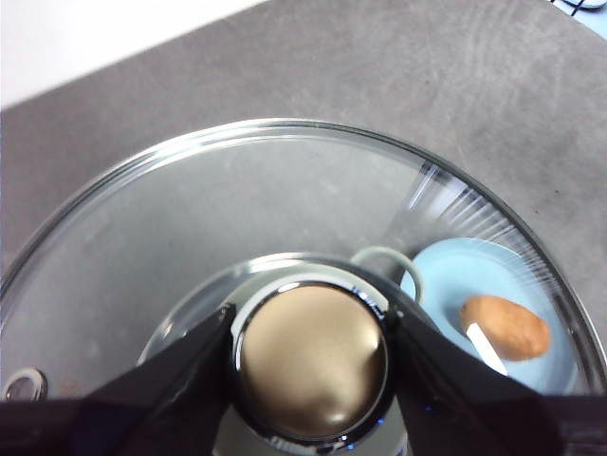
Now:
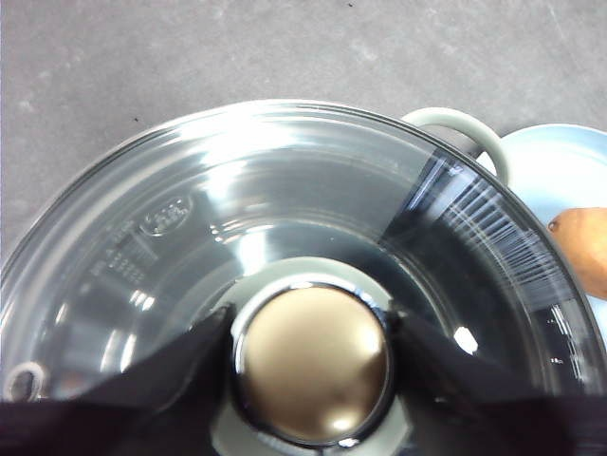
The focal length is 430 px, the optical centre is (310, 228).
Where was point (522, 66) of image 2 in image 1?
[440, 191]
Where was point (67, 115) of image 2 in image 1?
[121, 243]
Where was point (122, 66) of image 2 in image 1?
[159, 205]
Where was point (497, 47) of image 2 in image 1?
[422, 178]
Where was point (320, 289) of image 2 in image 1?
moved
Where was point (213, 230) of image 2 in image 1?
hidden
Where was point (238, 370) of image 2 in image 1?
moved
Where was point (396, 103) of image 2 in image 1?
[355, 222]
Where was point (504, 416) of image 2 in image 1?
on the gripper
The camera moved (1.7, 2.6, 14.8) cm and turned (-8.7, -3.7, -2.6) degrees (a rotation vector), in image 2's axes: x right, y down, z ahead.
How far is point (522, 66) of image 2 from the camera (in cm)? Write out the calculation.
Match in image 1: (440, 191)
Lens distortion: small
With the camera's turn undone = (440, 191) rotated by (8.7, 3.7, 2.6) degrees = (478, 129)
Disparity in y = 129 - 66 = 63 px
Pixels from centre = 129 - 228 = -99 px
Depth = (focal length · move down - pixels from centre · move ahead) / disparity = (430 · 2.6 - (-99) · 14.8) / 63 = (1118 - (-1465.2)) / 63 = 2583.2 / 63 = 41.0 cm
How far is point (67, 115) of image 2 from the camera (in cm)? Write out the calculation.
Match in image 1: (121, 243)
Lens distortion: small
With the camera's turn undone = (121, 243) rotated by (8.7, 3.7, 2.6) degrees = (153, 170)
Disparity in x = 153 - 67 = 86 px
Pixels from centre = 153 - 310 = -157 px
Depth = (focal length · move right - pixels from centre · move ahead) / disparity = (430 · 1.7 - (-157) · 14.8) / 86 = (731 - (-2323.6)) / 86 = 3054.6 / 86 = 35.5 cm
